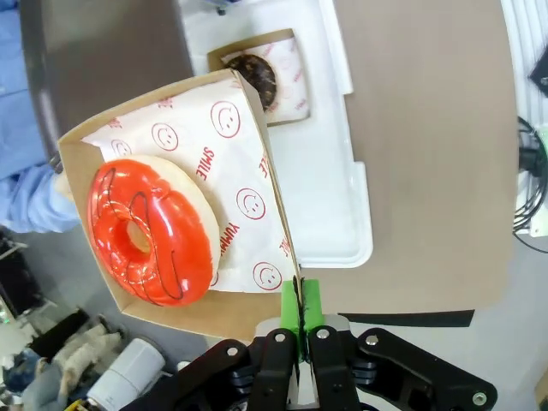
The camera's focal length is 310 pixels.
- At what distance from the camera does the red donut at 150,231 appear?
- 14.0 cm.
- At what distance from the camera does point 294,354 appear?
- 9.6 cm.
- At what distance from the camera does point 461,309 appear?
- 49.7 cm.
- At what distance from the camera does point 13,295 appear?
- 320.6 cm.
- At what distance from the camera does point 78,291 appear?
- 293.0 cm.
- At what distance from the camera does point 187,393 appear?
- 7.9 cm.
